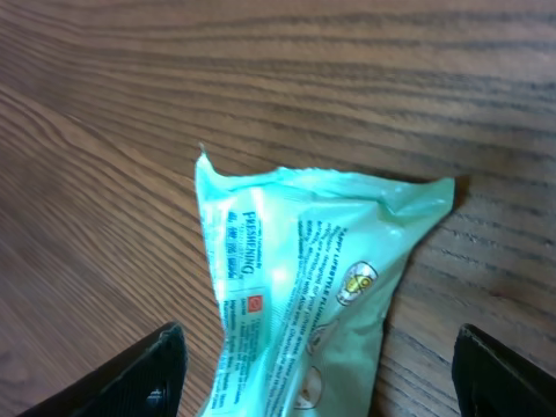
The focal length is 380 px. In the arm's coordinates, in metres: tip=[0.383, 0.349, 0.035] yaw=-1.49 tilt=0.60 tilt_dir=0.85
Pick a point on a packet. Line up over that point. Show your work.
Packet: at (314, 231)
Going straight down, the gripper lands at: (350, 318)
Offset right in the image ≈ -0.007 m
Offset up in the image ≈ 0.028 m
Image right, in the arm's axes = (cos(yaw), sin(yaw)) = (cos(-1.49), sin(-1.49)) = (0.081, -0.997)
Image up, in the arm's axes = (-sin(yaw), cos(yaw)) = (0.997, 0.081)
Move = offset right × image right + offset up × image up = -0.007 × (0.081, -0.997) + 0.028 × (0.997, 0.081) = (0.027, 0.009) m
Target = tip + move = (0.383, 0.349) + (0.027, 0.009) = (0.410, 0.358) m
Distance to move = √(0.027² + 0.009²) = 0.028 m
Already lined up (within 0.02 m)? 0.028 ≥ 0.02, so no
